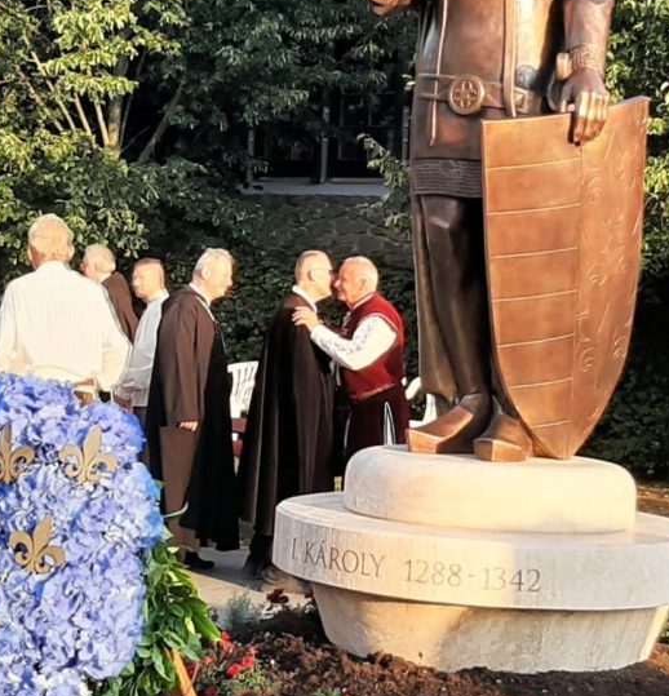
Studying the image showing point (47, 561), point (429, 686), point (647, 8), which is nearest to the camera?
point (47, 561)

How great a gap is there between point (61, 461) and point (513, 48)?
292 cm

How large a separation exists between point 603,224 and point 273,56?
462 inches

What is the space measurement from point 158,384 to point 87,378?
136 cm

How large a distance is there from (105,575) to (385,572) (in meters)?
1.82

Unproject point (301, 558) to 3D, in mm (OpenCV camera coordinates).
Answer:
(-119, 759, 5449)

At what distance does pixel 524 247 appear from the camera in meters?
5.45

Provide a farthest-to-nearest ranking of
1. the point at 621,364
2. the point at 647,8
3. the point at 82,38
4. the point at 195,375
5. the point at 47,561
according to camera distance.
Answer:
the point at 82,38
the point at 647,8
the point at 195,375
the point at 621,364
the point at 47,561

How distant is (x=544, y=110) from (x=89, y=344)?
3339mm

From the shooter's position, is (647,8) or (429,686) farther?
(647,8)

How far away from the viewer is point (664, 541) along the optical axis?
5314mm

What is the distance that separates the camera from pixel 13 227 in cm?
1642

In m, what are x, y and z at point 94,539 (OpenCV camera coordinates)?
(-0.55, 0.43, 3.43)

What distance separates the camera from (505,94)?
18.4 ft

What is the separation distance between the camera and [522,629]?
16.9 feet

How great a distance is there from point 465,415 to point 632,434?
422 inches

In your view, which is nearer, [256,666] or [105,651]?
[105,651]

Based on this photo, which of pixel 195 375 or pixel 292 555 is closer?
pixel 292 555

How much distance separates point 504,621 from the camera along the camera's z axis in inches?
202

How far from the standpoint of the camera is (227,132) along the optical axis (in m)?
19.2

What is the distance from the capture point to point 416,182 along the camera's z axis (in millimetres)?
5846

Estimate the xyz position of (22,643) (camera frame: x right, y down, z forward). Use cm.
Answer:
(-69, 65, 335)

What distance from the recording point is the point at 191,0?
17124 millimetres
